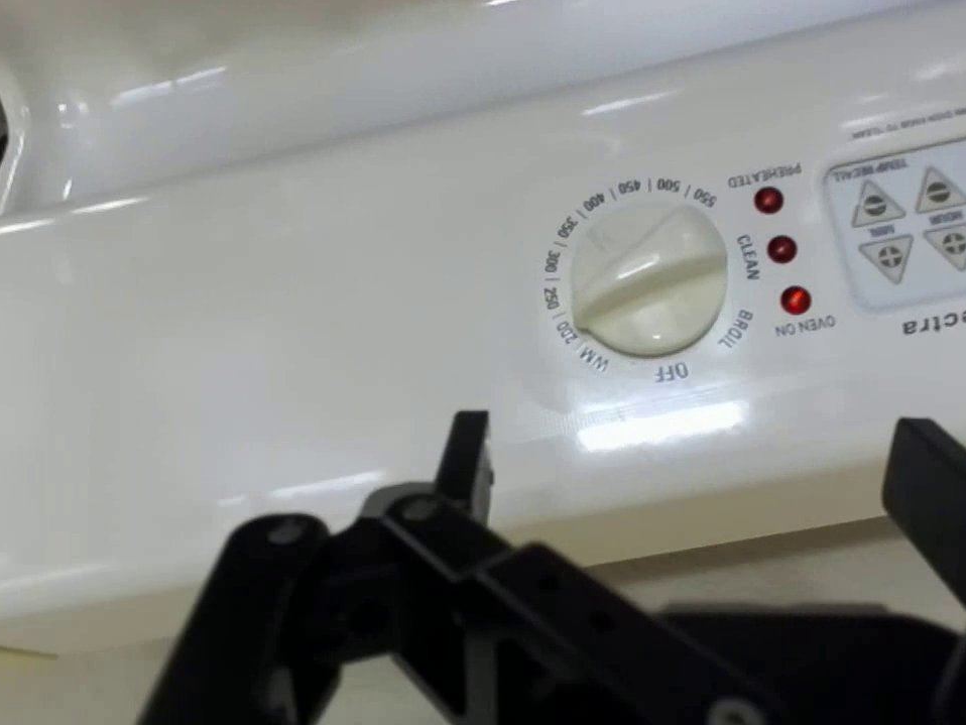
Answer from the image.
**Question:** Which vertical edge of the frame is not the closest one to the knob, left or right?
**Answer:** left

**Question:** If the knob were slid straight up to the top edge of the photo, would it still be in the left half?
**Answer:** no

